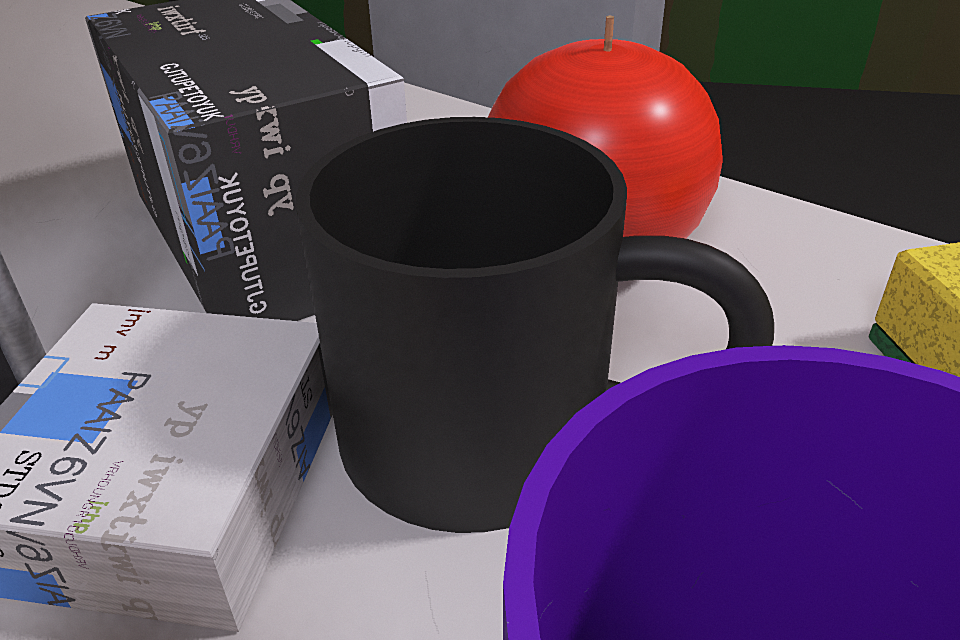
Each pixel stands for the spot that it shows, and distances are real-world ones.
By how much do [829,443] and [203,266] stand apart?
7.29 inches

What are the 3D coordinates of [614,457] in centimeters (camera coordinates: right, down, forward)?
(1.8, 1.8, 10.7)

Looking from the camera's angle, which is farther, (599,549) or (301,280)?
(301,280)

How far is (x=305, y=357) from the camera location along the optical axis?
212 millimetres

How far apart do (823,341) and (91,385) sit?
0.213m

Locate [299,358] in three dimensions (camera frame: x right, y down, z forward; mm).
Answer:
(-47, 10, 211)

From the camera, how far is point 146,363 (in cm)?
21.1

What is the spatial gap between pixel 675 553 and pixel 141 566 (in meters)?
0.110

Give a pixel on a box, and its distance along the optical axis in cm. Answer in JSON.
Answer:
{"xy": [158, 462], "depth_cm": 18.3}

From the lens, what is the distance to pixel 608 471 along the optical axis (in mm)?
108

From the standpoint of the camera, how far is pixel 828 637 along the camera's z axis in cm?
13.8

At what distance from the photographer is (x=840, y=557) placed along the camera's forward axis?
0.127 metres

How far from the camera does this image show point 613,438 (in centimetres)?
10.4

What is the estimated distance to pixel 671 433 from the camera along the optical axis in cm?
11.2

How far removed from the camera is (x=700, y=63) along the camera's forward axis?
9.393 feet

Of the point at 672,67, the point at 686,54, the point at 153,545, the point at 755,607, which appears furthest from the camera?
the point at 686,54

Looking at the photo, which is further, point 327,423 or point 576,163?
point 327,423

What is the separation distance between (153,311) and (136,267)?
79mm
